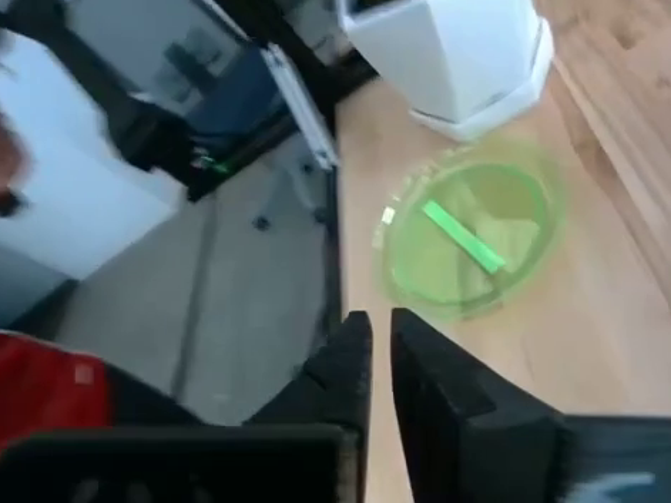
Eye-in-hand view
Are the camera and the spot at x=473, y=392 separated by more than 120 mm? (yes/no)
No.
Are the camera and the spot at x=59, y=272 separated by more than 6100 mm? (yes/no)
No.
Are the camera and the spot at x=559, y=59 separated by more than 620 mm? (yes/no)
No.
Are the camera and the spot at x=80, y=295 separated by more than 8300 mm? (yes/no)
No.
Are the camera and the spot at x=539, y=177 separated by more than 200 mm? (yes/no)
Yes.
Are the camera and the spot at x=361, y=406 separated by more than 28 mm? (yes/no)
Yes.
